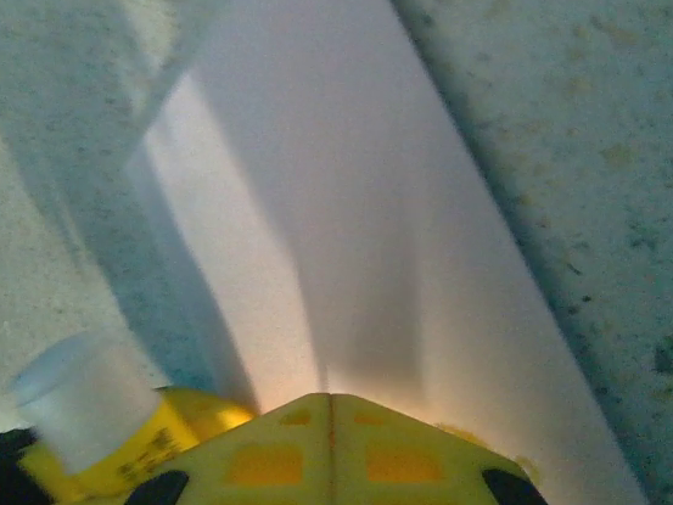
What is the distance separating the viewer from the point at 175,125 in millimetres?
132

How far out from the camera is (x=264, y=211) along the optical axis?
116 millimetres

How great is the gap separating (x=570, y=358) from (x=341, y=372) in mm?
52

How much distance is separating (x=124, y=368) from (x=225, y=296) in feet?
0.118

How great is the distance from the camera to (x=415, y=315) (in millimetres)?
94

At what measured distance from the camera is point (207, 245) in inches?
5.34

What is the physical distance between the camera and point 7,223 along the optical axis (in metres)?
0.264

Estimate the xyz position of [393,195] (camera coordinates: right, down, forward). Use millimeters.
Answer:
(11, -11, 90)

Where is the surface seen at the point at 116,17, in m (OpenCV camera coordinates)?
(-0.067, -0.071, 0.140)

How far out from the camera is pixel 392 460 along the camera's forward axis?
0.236ft

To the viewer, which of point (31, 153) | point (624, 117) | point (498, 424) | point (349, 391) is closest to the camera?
point (624, 117)

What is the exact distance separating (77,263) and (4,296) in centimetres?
14.5

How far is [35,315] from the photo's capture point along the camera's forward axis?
0.267 m

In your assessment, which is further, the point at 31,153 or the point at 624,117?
the point at 31,153

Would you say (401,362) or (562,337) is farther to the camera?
(401,362)

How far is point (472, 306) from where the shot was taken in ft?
0.278

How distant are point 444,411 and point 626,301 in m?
0.041
